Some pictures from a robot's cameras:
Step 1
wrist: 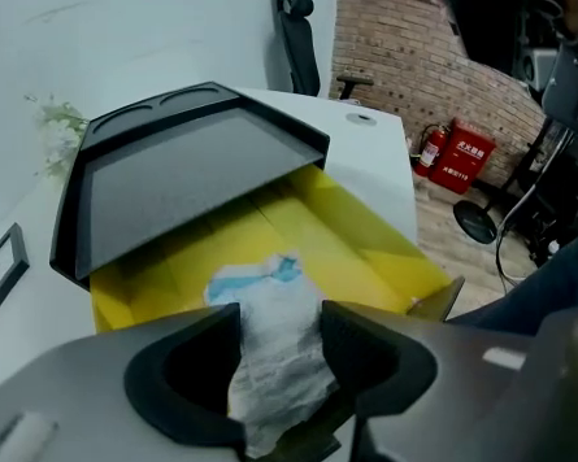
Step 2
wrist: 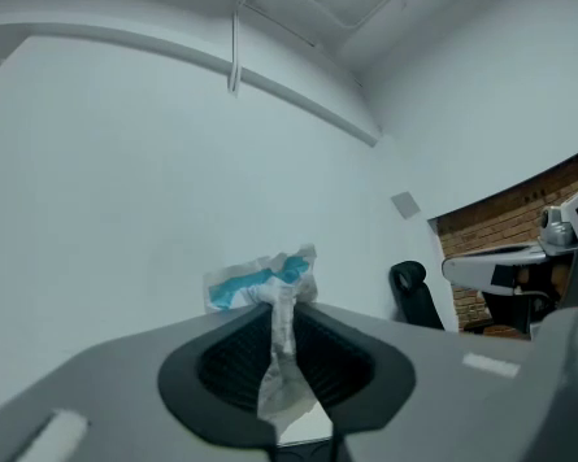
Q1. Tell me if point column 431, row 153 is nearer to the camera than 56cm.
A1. Nope.

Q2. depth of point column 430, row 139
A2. Roughly 126.0cm.

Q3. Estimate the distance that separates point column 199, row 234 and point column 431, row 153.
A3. Around 167.2cm, point to point.

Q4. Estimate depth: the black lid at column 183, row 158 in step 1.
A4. It's 15.0cm away.

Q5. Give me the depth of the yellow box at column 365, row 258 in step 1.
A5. Looks like 15.0cm.

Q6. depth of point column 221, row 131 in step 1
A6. The camera is 17.5cm from point column 221, row 131 in step 1.

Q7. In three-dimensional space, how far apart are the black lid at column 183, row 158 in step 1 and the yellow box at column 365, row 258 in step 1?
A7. Looks like 17.4cm.

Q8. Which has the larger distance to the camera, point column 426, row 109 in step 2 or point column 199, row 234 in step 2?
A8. Point column 426, row 109 in step 2.

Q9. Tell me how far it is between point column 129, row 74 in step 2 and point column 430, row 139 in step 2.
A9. ~190.5cm

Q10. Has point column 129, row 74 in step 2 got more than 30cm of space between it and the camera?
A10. Yep.

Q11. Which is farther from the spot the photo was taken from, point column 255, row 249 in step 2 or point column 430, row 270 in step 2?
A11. That's point column 430, row 270 in step 2.

